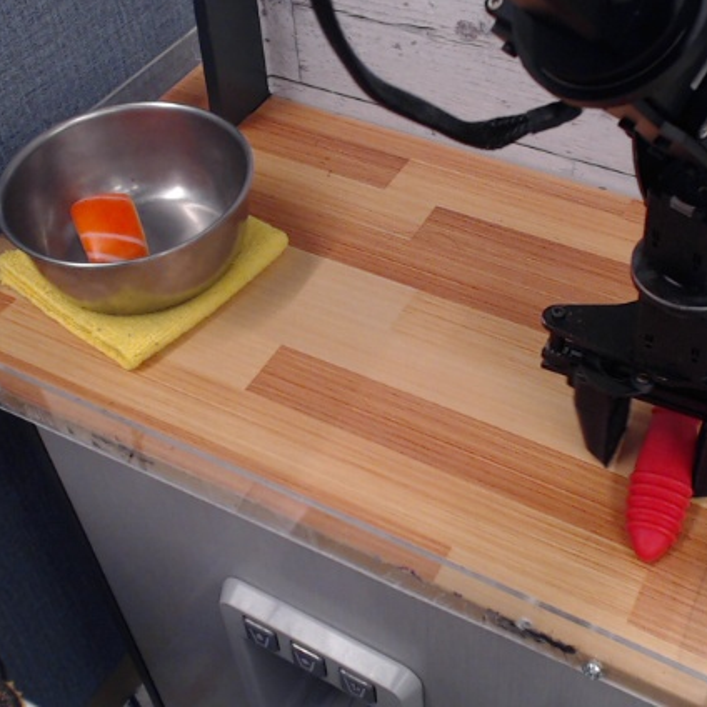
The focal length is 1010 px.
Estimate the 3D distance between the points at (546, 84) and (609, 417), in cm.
18.9
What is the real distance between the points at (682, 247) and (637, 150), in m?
0.034
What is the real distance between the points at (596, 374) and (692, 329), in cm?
5.3
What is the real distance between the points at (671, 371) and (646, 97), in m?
0.159
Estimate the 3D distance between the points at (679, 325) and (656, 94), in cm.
13.7
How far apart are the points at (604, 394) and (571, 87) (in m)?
0.178
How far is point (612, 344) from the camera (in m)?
0.375
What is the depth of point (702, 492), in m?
0.400
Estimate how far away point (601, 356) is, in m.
0.376
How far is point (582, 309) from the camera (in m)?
0.389
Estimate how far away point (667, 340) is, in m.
0.351
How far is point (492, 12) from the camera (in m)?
0.252
